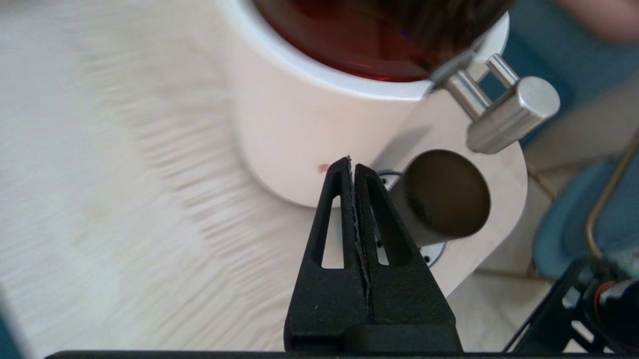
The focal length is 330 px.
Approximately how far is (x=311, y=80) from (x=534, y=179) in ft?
4.858

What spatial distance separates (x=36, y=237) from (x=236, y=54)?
1.034 ft

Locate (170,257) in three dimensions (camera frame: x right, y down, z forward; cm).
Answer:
(-16.6, 8.0, 36.3)

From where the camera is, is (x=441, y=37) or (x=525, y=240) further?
(x=525, y=240)

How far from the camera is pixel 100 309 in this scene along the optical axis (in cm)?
33.5

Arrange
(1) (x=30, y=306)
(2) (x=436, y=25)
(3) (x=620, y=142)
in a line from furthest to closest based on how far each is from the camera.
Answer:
(3) (x=620, y=142)
(1) (x=30, y=306)
(2) (x=436, y=25)

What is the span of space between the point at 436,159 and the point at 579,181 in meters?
0.928

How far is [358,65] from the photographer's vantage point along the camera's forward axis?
7.39 inches

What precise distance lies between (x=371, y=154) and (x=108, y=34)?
434 millimetres

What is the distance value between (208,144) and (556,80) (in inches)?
43.16

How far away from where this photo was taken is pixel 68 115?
404 millimetres

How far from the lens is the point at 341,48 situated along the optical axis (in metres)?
0.182

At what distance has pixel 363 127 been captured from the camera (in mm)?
220

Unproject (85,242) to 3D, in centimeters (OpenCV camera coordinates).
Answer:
(-25.7, 6.1, 35.5)

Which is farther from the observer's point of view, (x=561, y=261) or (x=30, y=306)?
(x=561, y=261)

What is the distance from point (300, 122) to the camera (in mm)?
230

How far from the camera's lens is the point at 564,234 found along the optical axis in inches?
32.73

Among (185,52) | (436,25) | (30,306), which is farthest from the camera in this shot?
(185,52)

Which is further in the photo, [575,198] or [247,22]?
[575,198]

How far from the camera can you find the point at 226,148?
0.419 m

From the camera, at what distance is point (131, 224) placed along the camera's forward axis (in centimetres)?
36.9

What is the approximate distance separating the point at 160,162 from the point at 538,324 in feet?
1.833

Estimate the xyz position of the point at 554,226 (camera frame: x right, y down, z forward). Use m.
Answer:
(0.632, 0.109, 0.868)
